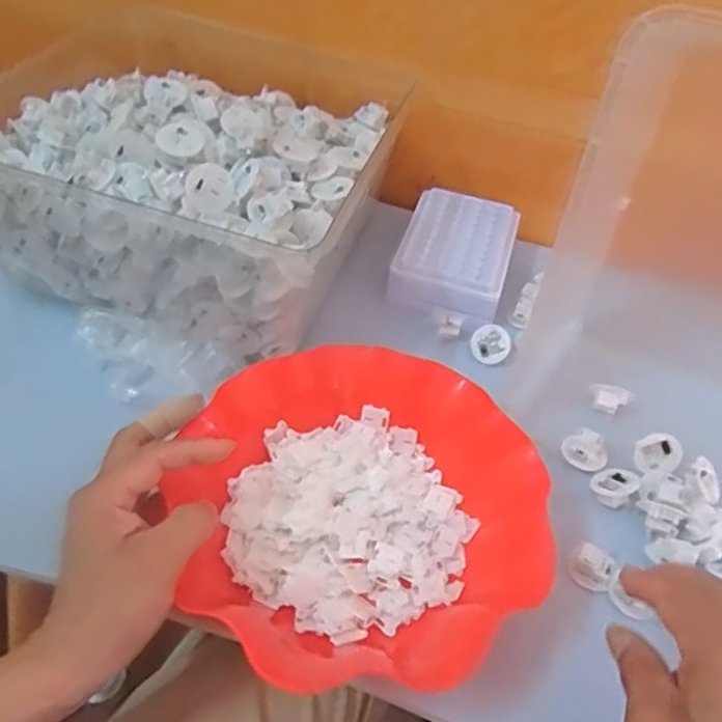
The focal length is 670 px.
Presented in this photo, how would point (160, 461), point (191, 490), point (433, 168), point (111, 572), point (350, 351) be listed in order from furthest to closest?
1. point (433, 168)
2. point (350, 351)
3. point (191, 490)
4. point (160, 461)
5. point (111, 572)

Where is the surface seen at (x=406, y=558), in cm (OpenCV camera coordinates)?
(2.9, 12.6, 42.5)

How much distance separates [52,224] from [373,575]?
1.092ft

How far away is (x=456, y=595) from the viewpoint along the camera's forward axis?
1.337 ft

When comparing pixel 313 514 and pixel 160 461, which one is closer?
pixel 160 461

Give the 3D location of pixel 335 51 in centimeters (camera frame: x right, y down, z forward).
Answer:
(-2.5, -30.4, 65.3)

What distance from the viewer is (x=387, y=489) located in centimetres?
45.3

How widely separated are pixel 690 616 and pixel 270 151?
1.310 feet

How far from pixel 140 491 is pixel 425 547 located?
0.183 m

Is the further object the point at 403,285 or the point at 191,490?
the point at 403,285

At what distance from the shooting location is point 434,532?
441 millimetres

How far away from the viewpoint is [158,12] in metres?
0.670

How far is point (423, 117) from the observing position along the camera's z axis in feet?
2.138

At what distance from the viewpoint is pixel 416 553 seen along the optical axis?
1.405 feet

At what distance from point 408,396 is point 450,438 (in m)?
0.041

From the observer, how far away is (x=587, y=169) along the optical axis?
39.8 cm

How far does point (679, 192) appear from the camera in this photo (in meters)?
0.544

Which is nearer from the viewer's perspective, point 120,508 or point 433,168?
point 120,508

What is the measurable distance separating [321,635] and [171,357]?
0.228 metres

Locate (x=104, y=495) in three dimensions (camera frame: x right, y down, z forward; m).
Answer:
(-0.137, 0.072, 0.355)

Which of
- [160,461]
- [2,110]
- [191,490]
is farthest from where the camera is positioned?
[2,110]

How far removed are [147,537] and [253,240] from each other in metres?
0.204

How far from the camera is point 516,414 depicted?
20.09 inches
